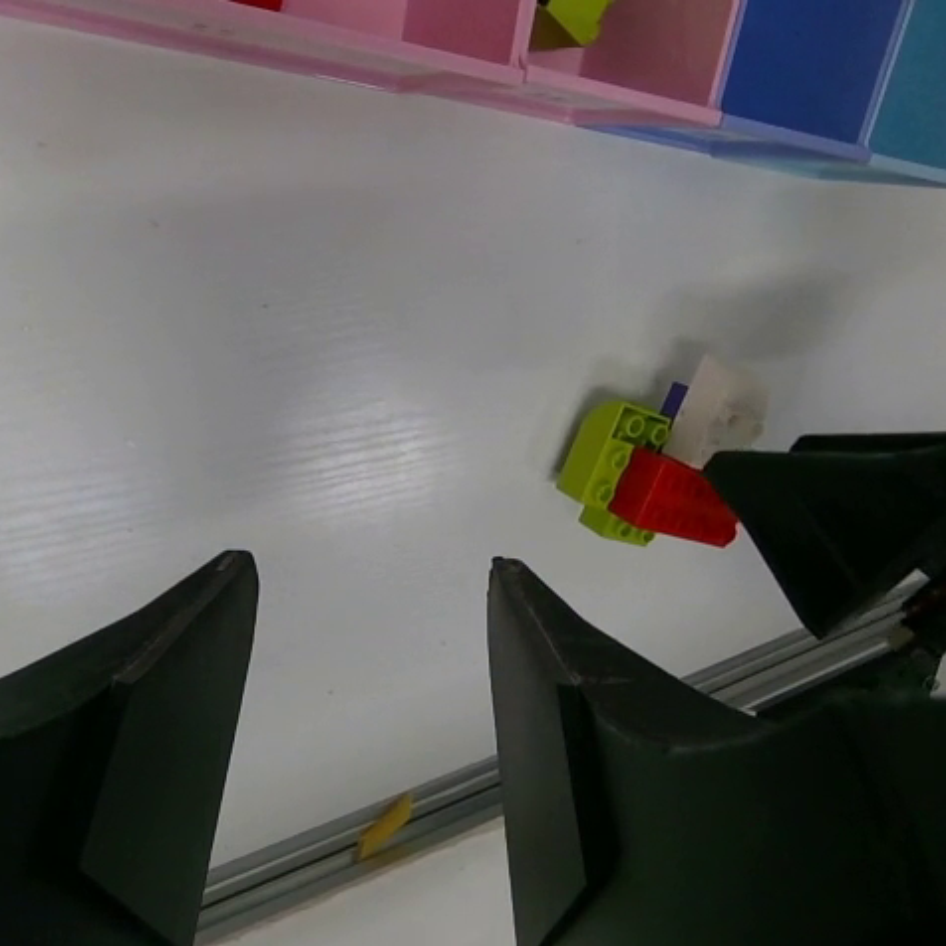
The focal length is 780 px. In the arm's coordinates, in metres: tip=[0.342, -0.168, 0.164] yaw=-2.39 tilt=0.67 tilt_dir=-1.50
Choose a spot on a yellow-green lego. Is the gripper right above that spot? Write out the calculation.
Yellow-green lego: pixel (621, 426)
Going straight down, the gripper lands at: (187, 389)
Gap right in the picture ≈ 0.174 m
Gap up in the picture ≈ -0.029 m
Picture right, in the arm's axes = (cos(yaw), sin(yaw)) = (cos(-2.39), sin(-2.39)) = (-0.731, -0.683)
Picture up, in the arm's axes = (-sin(yaw), cos(yaw)) = (0.683, -0.731)
Move = gap right * picture right + gap up * picture up = 0.174 * (-0.731, -0.683) + (-0.029) * (0.683, -0.731) = (-0.147, -0.098) m
New position = tip + move = (0.342, -0.168) + (-0.147, -0.098) = (0.195, -0.266) m
Distance to move = sqrt((-0.147)^2 + (-0.098)^2) = 0.177 m
Lined up (within 0.02 m)? 0.177 >= 0.02, so no
